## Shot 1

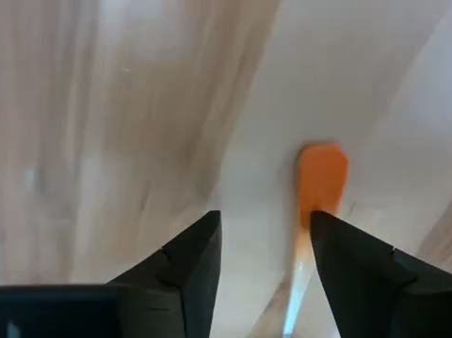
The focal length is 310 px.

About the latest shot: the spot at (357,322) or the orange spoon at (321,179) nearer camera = spot at (357,322)
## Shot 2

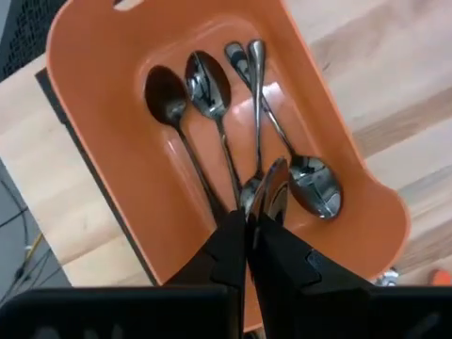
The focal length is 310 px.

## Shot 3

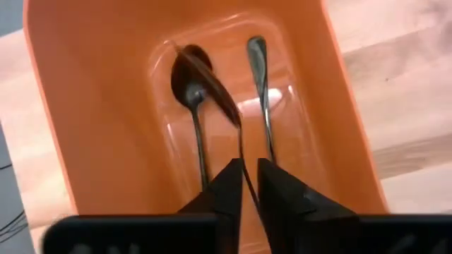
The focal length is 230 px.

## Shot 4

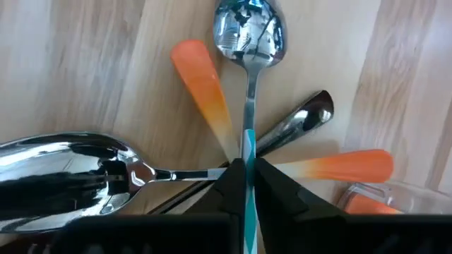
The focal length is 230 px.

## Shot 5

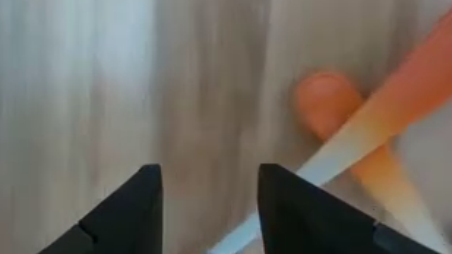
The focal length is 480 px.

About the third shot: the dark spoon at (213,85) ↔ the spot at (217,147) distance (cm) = 6.4
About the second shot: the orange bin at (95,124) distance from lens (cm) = 24.7
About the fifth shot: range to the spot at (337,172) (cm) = 14.0
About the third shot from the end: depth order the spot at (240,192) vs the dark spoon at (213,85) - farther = dark spoon at (213,85)
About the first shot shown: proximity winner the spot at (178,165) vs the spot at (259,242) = spot at (178,165)
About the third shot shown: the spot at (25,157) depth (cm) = 27.0
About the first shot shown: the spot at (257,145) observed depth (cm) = 10.5
